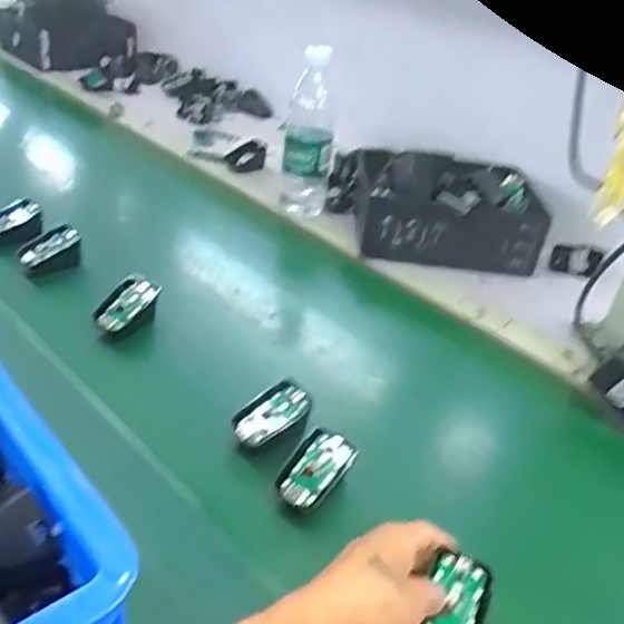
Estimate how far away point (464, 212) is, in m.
0.852
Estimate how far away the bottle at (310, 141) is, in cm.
92.0
